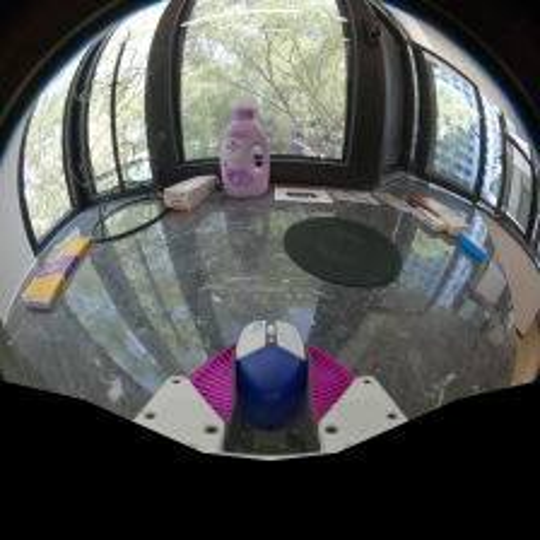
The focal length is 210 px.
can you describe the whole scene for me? a gripper is holding a blue and white computer mouse over a shiny grey stone surface by some windows. a round dark mat, a purple bottle and a few small boxes are spread out on it. there are leafy trees outside and a building off to the right.
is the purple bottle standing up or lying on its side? it's standing upright.
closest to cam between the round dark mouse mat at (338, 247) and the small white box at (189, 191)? the round dark mouse mat
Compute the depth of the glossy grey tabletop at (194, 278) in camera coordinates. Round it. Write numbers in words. twenty-nine centimetres
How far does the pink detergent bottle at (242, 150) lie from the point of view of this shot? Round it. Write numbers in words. forty-six centimetres
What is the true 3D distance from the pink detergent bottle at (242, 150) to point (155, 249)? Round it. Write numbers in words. thirty-one centimetres
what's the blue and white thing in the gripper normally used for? moving a computer's cursor
